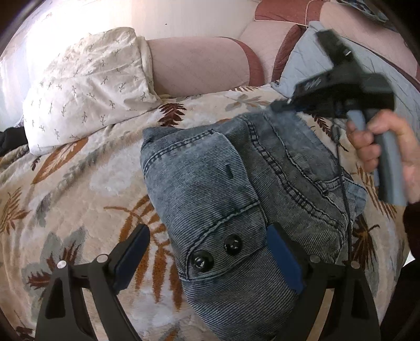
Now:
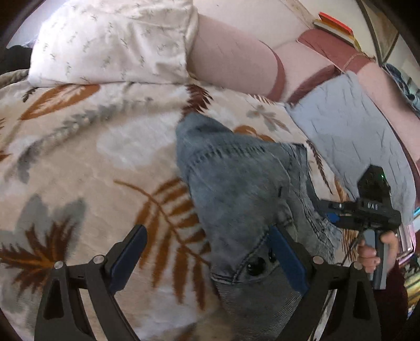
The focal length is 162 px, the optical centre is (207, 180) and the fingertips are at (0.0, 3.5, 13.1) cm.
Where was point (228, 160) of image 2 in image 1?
[166, 159]
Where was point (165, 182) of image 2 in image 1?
[143, 197]
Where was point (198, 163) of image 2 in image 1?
[146, 172]
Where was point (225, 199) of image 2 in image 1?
[164, 197]
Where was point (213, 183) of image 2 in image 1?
[156, 185]
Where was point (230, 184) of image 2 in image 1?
[167, 181]
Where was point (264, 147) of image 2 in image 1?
[215, 129]
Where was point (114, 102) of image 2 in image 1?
[99, 147]
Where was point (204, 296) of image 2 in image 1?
[181, 295]
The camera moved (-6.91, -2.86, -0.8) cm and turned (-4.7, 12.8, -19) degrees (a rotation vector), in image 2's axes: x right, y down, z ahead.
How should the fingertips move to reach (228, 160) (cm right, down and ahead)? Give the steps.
Match in image 1: (166, 159)
Lens distortion: small
Corrected for the turn = (166, 159) rotated by (4.7, -12.8, 19) degrees = (137, 123)
Shift in x = 137 - 228 = -91 px
Pixels from centre = 137 - 207 = -70 px
Depth = (focal length × move right - pixels from centre × move ahead) / shift = (162 × (-6.91) - (-70) × (-0.8)) / (-91) = (-1119.42 - 56) / (-91) = -1175.42 / (-91) = 12.9 cm
Right of the camera = (x - centre x) × depth / focal length = (228 - 207) × 12.9 / 162 = 1.7 cm
Down from the camera = (y - centre y) × depth / focal length = (160 - 180) × 12.9 / 162 = -1.6 cm
From the fingertips = (right, down, depth) - fingertips = (1.7, -1.6, 12.9) - (0.0, 3.5, 13.1) = (1.7, -5.1, -0.2) cm
Between the fingers? no
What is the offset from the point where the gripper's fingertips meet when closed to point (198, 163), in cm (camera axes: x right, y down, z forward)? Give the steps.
Match in image 1: (146, 172)
Lens distortion: small
Corrected for the turn = (146, 172) rotated by (4.7, -12.8, 19) degrees = (109, 128)
Shift in x = 109 - 198 = -89 px
Pixels from centre = 109 - 207 = -98 px
Depth = (focal length × move right - pixels from centre × move ahead) / shift = (162 × (-6.91) - (-98) × (-0.8)) / (-89) = (-1119.42 - 78.4) / (-89) = -1197.82 / (-89) = 13.5 cm
Right of the camera = (x - centre x) × depth / focal length = (198 - 207) × 13.5 / 162 = -0.8 cm
Down from the camera = (y - centre y) × depth / focal length = (163 - 180) × 13.5 / 162 = -1.4 cm
From the fingertips = (right, down, depth) - fingertips = (-0.8, -1.4, 13.5) - (0.0, 3.5, 13.1) = (-0.8, -4.9, 0.4) cm
Between the fingers? no
